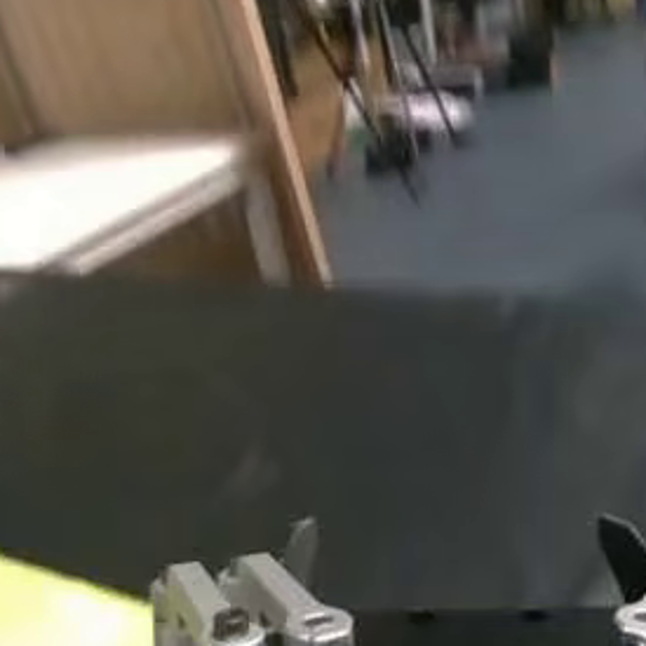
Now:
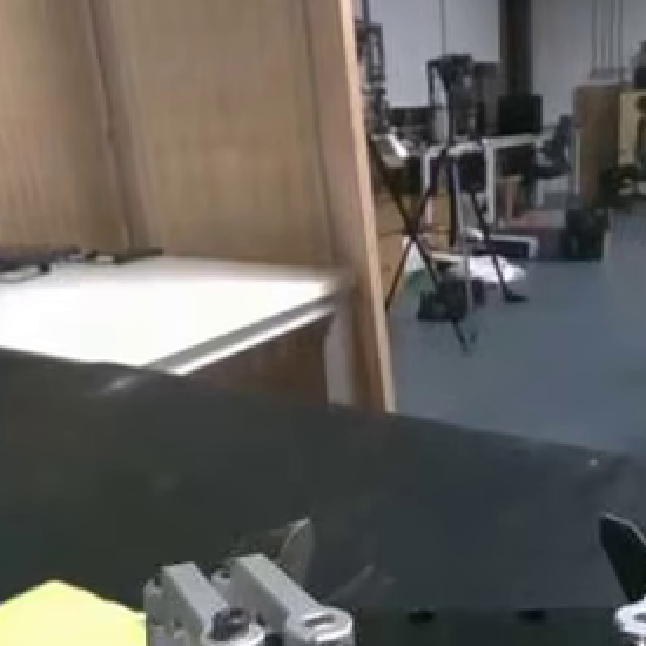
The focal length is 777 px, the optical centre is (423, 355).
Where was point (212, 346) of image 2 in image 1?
[110, 232]
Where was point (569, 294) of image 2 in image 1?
[518, 127]
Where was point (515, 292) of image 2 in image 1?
[461, 130]
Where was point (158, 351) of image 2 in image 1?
[51, 246]
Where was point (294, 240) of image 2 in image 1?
[196, 106]
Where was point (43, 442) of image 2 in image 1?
out of view
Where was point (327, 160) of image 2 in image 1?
[220, 7]
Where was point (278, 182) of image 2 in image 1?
[172, 39]
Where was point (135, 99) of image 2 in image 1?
out of view
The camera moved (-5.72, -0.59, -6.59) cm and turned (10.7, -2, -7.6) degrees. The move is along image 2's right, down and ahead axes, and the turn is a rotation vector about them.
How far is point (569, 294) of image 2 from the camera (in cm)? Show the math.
In image 1: (518, 127)
Lens distortion: small
Corrected for the turn = (518, 127) rotated by (-10.7, 2, 7.6) degrees = (561, 293)
Parallax in x = 561 - 569 = -8 px, too small to triangulate
Depth ≈ 437.4 cm
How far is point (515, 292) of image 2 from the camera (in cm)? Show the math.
In image 1: (461, 130)
Lens distortion: small
Corrected for the turn = (461, 130) rotated by (-10.7, 2, 7.6) degrees = (506, 289)
Parallax in x = 506 - 515 = -9 px, too small to triangulate
Depth ≈ 437.9 cm
